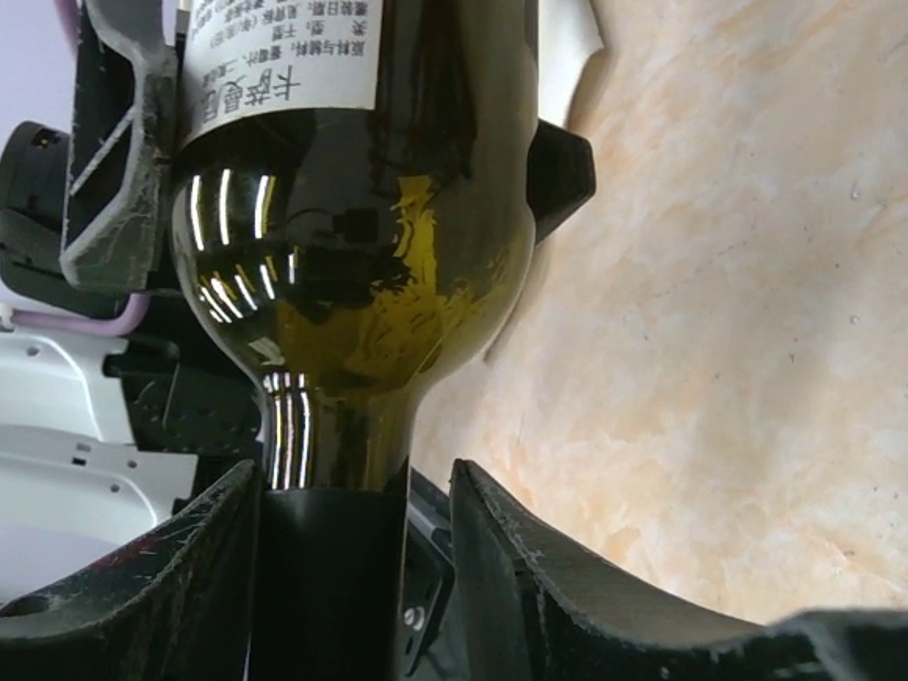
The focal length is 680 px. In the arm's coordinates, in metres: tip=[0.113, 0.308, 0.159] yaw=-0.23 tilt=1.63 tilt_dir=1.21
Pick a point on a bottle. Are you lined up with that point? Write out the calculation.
Bottle: at (351, 223)
Spot straight below the gripper: (835, 618)
Gap right in the picture ≈ 0.054 m (measured in the arm's xy plane; from this camera angle, the point appears left of the landing spot)
Gap up in the picture ≈ 0.000 m
Picture right, in the arm's axes = (cos(yaw), sin(yaw)) = (cos(-0.23), sin(-0.23)) = (0.974, -0.228)
Picture up, in the arm's axes = (-sin(yaw), cos(yaw)) = (0.228, 0.974)
Move = gap right * picture right + gap up * picture up = 0.054 * (0.974, -0.228) + 0.000 * (0.228, 0.974) = (0.053, -0.012) m
Target = tip + move = (0.113, 0.308) + (0.053, -0.012) = (0.166, 0.296) m
Length of the move = sqrt(0.053^2 + (-0.012)^2) = 0.054 m
Lined up (within 0.02 m)? 0.054 >= 0.02, so no
